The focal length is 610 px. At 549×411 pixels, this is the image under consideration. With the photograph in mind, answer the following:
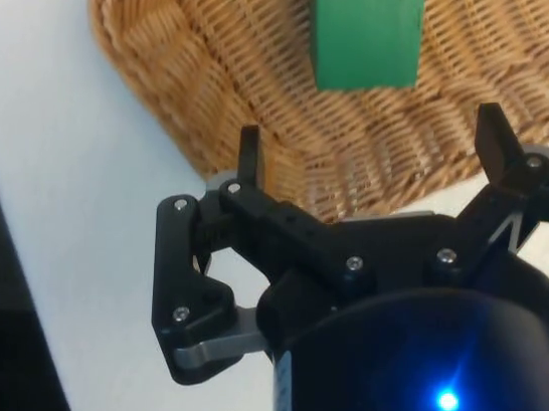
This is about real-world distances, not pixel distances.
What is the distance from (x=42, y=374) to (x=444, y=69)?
1.417 metres

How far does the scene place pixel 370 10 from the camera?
277 mm

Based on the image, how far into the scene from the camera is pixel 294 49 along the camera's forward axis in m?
0.341

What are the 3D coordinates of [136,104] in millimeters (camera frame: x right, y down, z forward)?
(-85, -63, 381)

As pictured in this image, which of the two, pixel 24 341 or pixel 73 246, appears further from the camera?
pixel 24 341

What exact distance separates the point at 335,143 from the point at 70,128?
0.549ft

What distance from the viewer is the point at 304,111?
36.3cm

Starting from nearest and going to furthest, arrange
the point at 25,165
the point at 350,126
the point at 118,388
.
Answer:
1. the point at 350,126
2. the point at 25,165
3. the point at 118,388

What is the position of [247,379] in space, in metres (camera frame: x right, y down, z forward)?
(-0.023, 0.149, 0.523)

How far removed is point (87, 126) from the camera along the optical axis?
0.390 meters

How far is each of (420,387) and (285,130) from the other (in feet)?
0.916

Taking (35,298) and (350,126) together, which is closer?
(350,126)

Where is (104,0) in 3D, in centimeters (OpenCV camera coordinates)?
(-7.6, -9.2, 27.9)

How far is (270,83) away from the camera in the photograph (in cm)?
35.3

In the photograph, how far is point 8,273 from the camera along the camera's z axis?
149.9 cm

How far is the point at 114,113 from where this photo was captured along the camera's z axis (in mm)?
385

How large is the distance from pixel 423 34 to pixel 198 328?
25.0 centimetres

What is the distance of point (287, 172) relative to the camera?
0.379 m

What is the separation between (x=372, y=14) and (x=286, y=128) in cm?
10.7

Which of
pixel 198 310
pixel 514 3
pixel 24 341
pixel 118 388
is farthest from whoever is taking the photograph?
pixel 24 341

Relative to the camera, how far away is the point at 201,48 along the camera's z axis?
340mm

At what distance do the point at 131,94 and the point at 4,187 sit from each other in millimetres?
117

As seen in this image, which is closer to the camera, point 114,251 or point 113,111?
point 113,111
